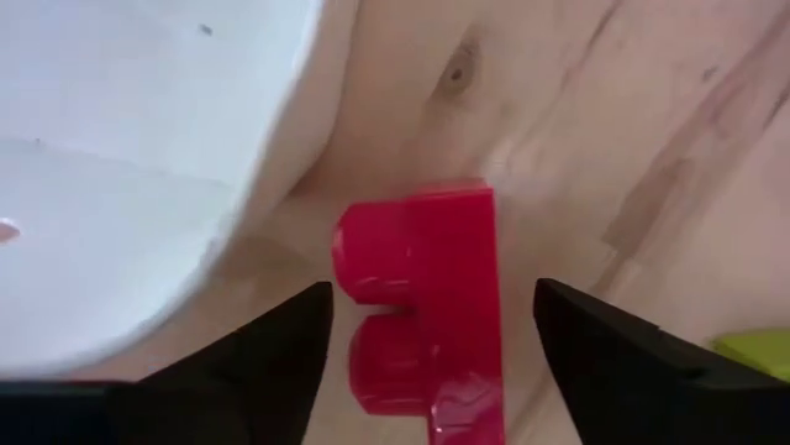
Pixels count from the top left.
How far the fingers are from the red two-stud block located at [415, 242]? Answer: Around 2.8 cm.
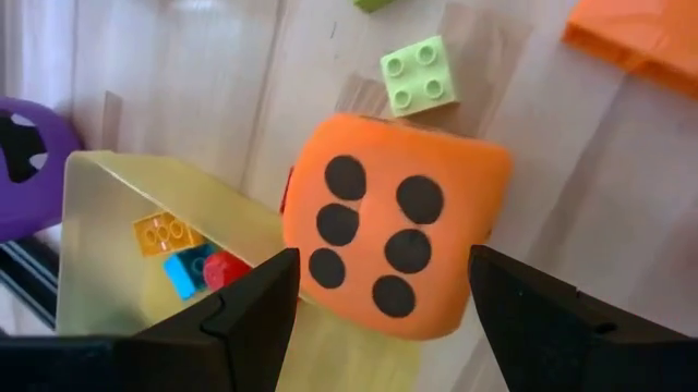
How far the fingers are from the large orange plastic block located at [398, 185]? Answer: Around 2.8 cm.
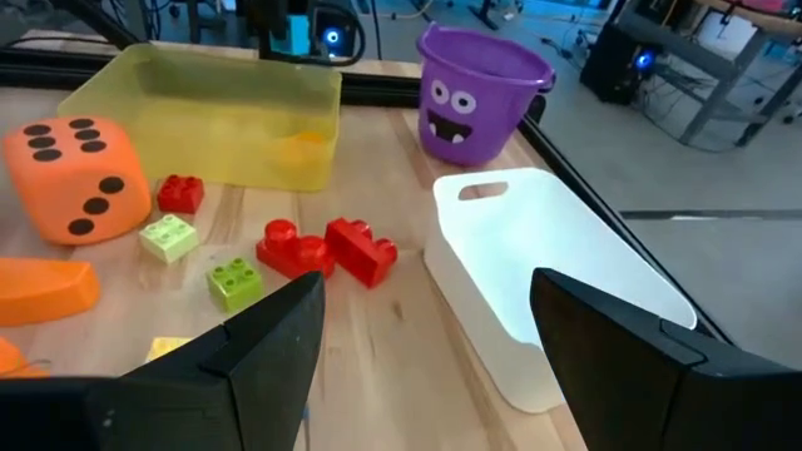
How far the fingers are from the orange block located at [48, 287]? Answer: Around 29.8 cm.
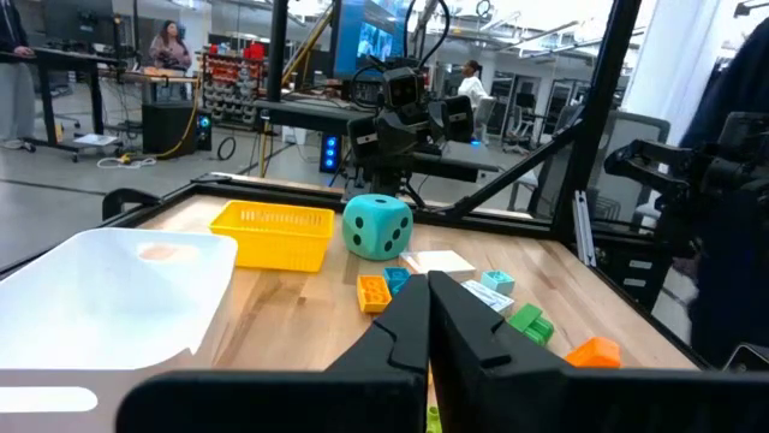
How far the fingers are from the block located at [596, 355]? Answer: Around 27.6 cm.
